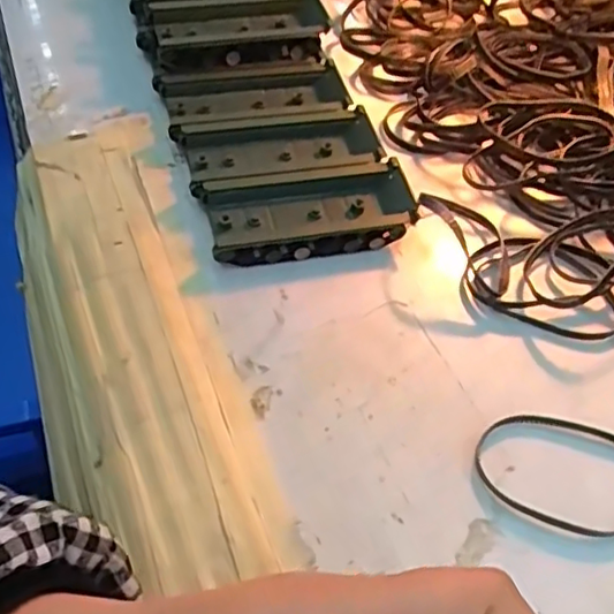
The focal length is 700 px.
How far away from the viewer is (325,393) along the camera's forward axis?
11.42 inches

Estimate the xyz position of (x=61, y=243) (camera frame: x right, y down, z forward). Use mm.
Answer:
(-114, -29, 323)

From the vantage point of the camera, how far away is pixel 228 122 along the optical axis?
372mm

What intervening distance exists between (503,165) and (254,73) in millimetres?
148

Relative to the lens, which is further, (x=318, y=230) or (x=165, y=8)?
(x=165, y=8)

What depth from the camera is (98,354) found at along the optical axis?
28.5 cm

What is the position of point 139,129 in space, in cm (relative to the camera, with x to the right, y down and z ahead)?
(-9.1, -9.7, 38.1)

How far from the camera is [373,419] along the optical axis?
0.285 meters

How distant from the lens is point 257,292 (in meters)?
0.318

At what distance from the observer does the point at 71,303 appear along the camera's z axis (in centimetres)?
30.0

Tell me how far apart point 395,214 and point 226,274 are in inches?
3.35

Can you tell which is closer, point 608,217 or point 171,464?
point 171,464

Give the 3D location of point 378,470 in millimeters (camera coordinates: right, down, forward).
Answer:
(28, 63, 272)

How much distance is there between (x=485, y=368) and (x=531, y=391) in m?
0.021

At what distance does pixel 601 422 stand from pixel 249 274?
16.5cm

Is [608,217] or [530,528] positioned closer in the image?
[530,528]

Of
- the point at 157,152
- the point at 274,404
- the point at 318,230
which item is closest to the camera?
the point at 274,404

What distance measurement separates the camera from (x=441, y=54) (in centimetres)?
40.6

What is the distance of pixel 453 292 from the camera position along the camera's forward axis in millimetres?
326

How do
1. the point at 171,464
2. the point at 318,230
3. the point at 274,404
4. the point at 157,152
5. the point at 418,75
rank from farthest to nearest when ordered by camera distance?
the point at 418,75 → the point at 157,152 → the point at 318,230 → the point at 274,404 → the point at 171,464

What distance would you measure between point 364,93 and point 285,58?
0.175 ft

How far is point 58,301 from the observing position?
30.7cm

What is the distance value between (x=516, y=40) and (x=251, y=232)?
223 millimetres
